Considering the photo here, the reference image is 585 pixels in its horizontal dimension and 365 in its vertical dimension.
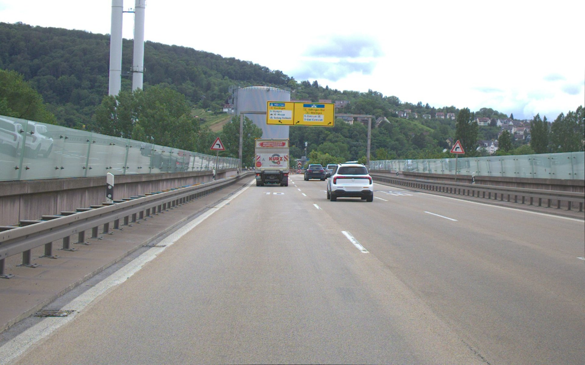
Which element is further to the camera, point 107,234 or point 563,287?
point 107,234

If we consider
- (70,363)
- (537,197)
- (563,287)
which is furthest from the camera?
(537,197)

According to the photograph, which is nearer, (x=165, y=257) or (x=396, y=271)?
(x=396, y=271)

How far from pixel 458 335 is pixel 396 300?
2503mm

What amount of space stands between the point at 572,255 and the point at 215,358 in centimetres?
1185

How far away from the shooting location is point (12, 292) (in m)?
11.8

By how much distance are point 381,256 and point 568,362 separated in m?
9.88

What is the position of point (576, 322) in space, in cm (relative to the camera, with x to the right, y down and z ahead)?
(288, 144, 1051)

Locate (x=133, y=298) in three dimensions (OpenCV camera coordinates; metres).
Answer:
(-1.80, 1.37, 12.00)

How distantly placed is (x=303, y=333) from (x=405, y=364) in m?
1.67

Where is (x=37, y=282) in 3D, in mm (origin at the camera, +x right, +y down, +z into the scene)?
(-3083, 1254, 12695)

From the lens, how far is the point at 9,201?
52.8ft

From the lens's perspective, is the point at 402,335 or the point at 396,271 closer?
the point at 402,335

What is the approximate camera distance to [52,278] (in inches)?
519

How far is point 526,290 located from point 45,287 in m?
5.94

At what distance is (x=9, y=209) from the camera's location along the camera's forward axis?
1607 cm

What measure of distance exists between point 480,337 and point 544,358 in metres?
1.03

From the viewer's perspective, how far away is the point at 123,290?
41.6 feet

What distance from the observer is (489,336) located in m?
9.51

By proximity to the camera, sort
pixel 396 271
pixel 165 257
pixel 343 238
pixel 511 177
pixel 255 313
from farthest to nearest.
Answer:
pixel 511 177
pixel 343 238
pixel 165 257
pixel 396 271
pixel 255 313

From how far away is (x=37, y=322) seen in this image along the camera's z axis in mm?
10094

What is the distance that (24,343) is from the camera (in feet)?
29.3

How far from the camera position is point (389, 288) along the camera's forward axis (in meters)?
13.2
